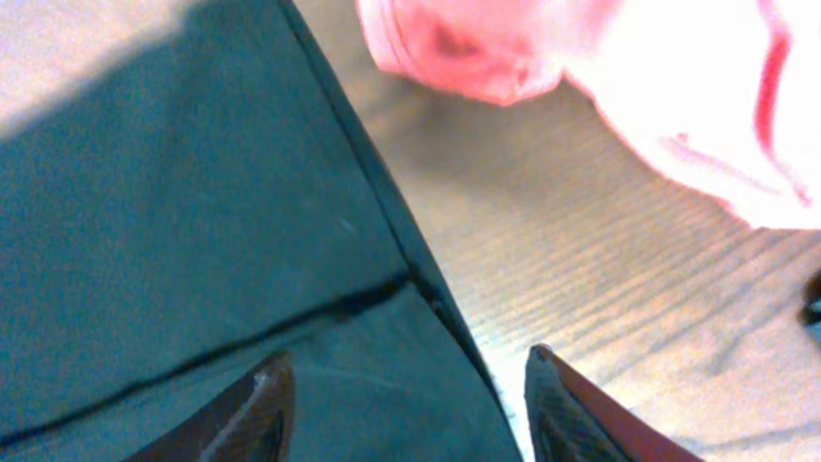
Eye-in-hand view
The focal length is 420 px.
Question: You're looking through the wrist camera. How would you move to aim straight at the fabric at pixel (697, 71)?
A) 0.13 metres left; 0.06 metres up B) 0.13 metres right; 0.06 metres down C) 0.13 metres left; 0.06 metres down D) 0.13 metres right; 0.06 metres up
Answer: D

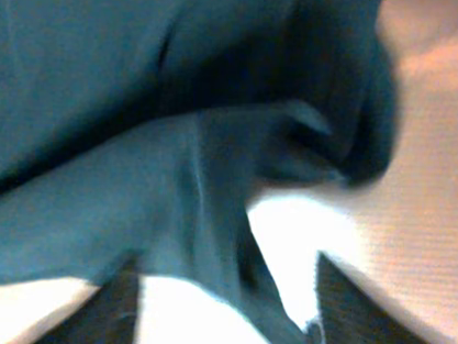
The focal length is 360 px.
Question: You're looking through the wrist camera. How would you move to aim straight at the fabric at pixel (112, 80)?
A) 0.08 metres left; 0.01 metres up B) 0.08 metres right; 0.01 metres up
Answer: A

